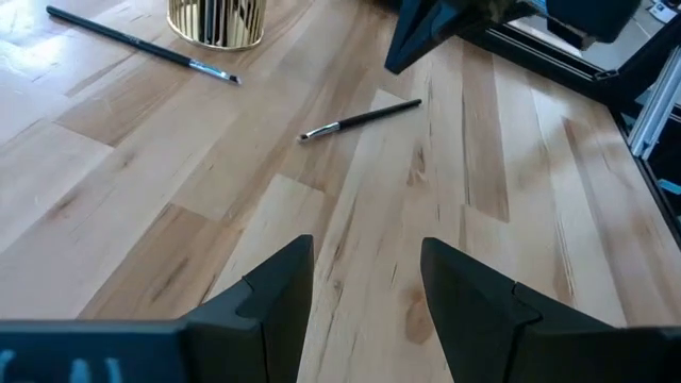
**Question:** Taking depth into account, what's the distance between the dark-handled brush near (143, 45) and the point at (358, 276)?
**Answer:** roughly 0.230m

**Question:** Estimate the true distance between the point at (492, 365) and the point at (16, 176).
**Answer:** roughly 0.224m

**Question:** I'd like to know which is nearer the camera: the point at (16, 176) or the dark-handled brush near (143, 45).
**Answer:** the point at (16, 176)

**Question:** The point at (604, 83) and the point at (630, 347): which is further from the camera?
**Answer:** the point at (604, 83)

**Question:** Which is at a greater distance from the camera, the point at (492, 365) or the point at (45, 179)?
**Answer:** the point at (45, 179)

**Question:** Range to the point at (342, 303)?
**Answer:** roughly 0.185m

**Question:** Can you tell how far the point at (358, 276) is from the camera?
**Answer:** roughly 0.198m

